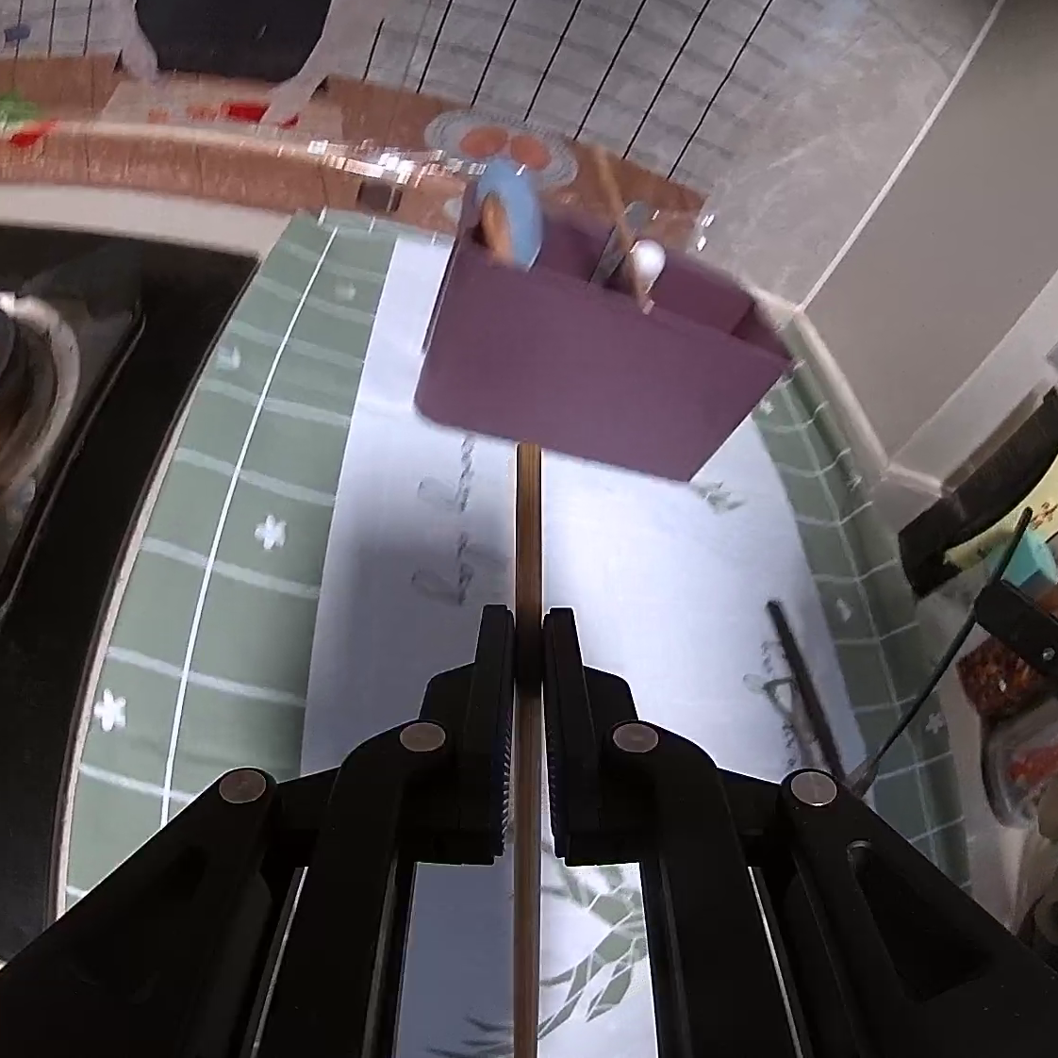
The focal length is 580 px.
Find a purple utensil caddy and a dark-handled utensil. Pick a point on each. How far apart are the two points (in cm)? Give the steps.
Purple utensil caddy: at (598, 371), depth ≈ 28.4 cm
Dark-handled utensil: at (800, 682), depth ≈ 29.0 cm
Gap in the image plane ≈ 20.9 cm
Depth gap = 29.0 − 28.4 = 0.6 cm
Straight-line distance = √(gap in the image plane² + depth gap²) = √(20.9² + 0.6²) = 20.9 cm
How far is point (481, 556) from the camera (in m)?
0.272
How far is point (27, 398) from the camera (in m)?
0.213
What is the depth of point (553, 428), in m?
0.314
